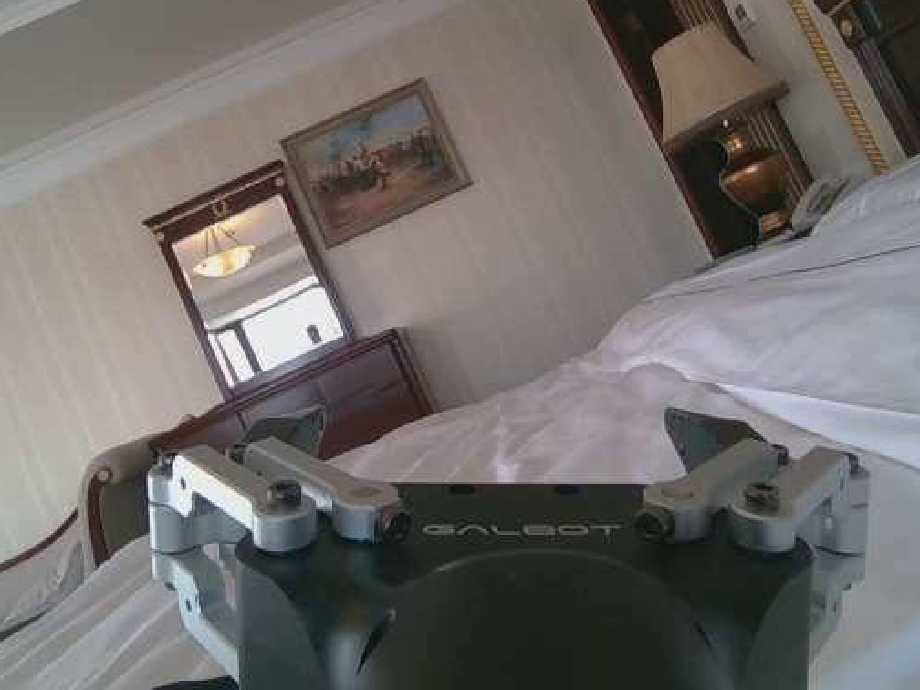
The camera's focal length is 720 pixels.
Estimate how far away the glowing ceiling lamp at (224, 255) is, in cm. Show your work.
Real span ≈ 23.4 cm
Edge pixels: (218, 277), (232, 231)
Apparent span = √((232 - 218)² + (277 - 231)²) = 48 px
Distance from the camera = focal length · real span / apparent span = 720 · 23.4 / 48 = 351.0 cm
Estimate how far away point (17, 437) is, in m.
3.472
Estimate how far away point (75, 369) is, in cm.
350.4
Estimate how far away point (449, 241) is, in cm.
358.2
